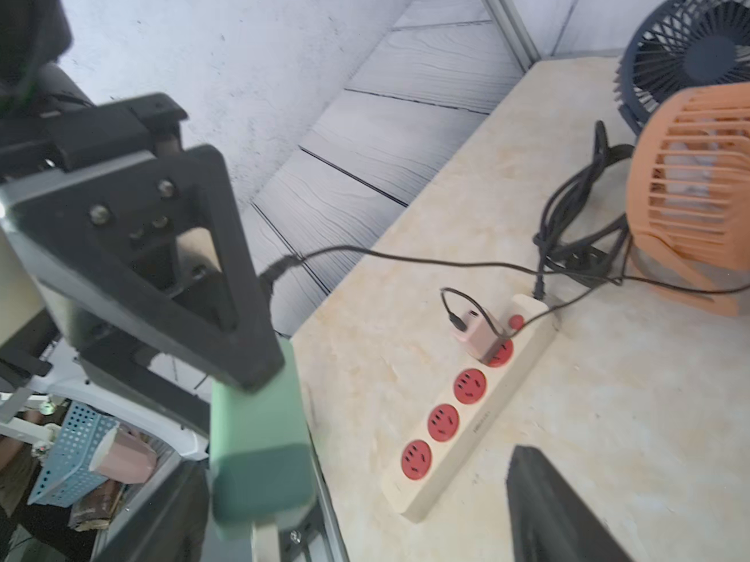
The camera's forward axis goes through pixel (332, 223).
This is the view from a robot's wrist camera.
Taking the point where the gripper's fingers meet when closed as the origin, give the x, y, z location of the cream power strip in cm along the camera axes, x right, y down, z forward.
(13.4, 10.4, 28.5)
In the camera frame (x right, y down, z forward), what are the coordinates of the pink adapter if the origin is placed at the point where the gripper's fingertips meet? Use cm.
(14.0, 2.8, 28.6)
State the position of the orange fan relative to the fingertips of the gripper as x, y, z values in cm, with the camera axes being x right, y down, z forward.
(25.9, -9.1, 16.2)
